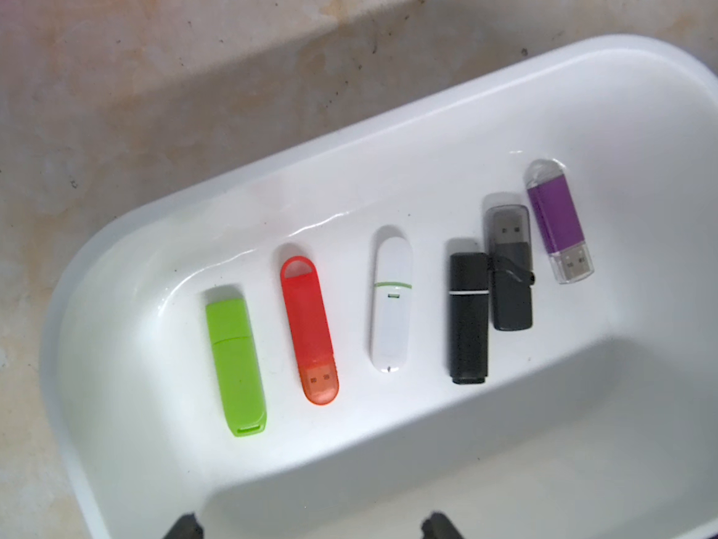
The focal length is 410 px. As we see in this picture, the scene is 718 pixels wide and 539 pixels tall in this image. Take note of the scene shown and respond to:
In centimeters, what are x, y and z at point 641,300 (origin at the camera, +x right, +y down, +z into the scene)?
(13.1, 1.4, 20.4)

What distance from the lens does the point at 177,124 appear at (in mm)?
188

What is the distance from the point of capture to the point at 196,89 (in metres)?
0.190

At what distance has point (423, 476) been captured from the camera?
0.199 metres

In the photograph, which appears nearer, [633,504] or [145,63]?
[633,504]

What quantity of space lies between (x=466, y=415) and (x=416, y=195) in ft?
0.335

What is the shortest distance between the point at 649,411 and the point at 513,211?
0.102 m

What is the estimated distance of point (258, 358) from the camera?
0.187 m

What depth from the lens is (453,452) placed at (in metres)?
0.201

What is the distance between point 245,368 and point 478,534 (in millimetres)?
119

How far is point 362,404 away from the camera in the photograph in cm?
19.6

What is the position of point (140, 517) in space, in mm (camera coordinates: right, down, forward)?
(-80, 84, 139)

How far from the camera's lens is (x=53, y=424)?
0.393 ft

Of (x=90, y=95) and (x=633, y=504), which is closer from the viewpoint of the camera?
(x=633, y=504)

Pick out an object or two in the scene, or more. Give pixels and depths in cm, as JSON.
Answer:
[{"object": "orange-red", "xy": [309, 328], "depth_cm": 18.5}]

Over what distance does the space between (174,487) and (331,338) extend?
0.302 ft

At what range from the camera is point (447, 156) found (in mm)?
199

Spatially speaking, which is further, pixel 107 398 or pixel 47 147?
pixel 47 147
